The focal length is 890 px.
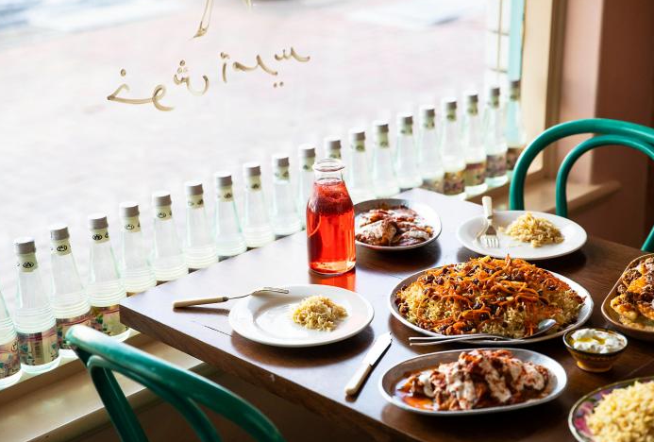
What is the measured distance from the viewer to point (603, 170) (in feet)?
9.20

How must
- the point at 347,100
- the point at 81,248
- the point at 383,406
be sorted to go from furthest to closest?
the point at 347,100, the point at 81,248, the point at 383,406

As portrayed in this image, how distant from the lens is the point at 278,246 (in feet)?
5.89

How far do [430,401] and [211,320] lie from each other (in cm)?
45

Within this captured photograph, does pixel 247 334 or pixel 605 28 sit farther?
pixel 605 28

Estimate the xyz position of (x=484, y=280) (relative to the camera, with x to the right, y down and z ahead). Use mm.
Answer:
(246, 92, 1393)

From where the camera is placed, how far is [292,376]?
1.29m

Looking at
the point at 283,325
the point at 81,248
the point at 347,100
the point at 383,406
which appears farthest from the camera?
the point at 347,100

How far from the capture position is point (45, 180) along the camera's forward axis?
6.12ft

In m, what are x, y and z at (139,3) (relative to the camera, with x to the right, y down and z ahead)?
(-0.40, -0.46, 1.89)

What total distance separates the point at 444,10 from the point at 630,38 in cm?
59

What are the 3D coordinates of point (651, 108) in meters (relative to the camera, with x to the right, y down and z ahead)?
(1.05, -0.37, 2.90)

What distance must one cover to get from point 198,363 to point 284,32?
0.81 meters

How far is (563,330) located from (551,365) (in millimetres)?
126

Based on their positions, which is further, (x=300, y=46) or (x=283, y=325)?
(x=300, y=46)

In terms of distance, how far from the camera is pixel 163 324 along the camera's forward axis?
148 cm

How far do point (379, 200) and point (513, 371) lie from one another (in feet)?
2.58

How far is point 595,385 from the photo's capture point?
47.9 inches

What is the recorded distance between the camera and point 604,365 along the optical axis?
1233mm

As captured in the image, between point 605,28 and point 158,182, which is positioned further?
point 605,28

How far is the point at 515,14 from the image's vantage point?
2.69 meters

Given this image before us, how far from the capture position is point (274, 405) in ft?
6.81

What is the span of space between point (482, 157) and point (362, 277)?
3.36ft
